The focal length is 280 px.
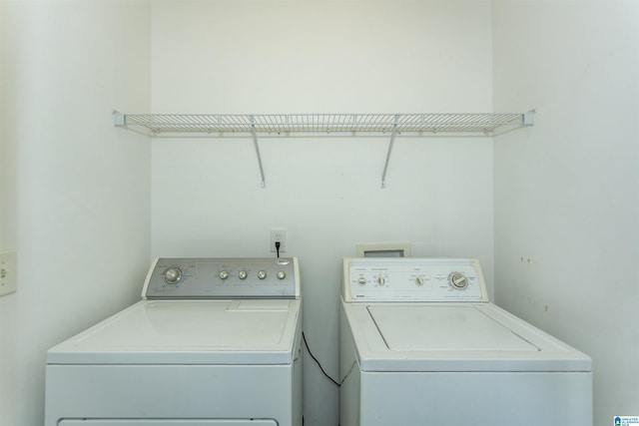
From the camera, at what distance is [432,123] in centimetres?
154

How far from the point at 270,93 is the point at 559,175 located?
4.62 feet

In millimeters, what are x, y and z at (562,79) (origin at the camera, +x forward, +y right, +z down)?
(1086, 948, -522)

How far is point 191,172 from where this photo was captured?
5.12ft

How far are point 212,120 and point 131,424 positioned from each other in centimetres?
134

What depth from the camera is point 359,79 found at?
5.14 ft

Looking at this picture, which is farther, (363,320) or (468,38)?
(468,38)

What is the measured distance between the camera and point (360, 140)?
5.14ft

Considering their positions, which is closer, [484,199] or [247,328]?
[247,328]

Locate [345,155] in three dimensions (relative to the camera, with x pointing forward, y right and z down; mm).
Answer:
(1567, 149, -326)

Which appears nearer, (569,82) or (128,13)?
(569,82)

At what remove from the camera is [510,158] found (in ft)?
4.65

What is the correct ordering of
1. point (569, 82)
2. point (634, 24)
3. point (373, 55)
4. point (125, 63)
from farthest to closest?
point (373, 55), point (125, 63), point (569, 82), point (634, 24)

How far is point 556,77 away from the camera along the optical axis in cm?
112

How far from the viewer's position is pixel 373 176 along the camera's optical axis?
5.15 ft

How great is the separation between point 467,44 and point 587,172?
1.01 m

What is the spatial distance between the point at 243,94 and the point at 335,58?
0.56 m

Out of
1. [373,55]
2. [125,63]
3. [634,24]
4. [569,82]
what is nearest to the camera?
[634,24]

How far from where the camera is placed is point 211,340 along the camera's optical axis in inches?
33.6

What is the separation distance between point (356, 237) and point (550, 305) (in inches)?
34.9

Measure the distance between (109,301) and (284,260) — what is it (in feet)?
2.54

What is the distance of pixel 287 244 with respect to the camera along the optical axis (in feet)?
5.10

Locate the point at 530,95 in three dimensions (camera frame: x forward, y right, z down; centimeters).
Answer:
(127, 96, -54)
